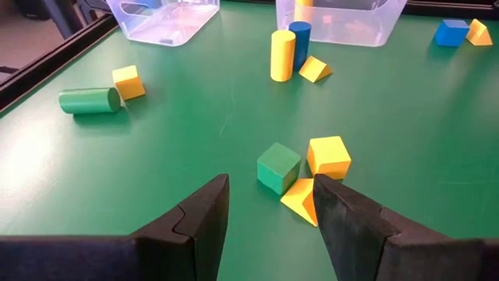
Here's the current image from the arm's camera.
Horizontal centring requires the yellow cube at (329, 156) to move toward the left.
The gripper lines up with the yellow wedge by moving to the right.
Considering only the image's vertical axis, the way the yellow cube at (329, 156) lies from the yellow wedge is up.
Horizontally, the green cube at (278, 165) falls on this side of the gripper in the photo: right
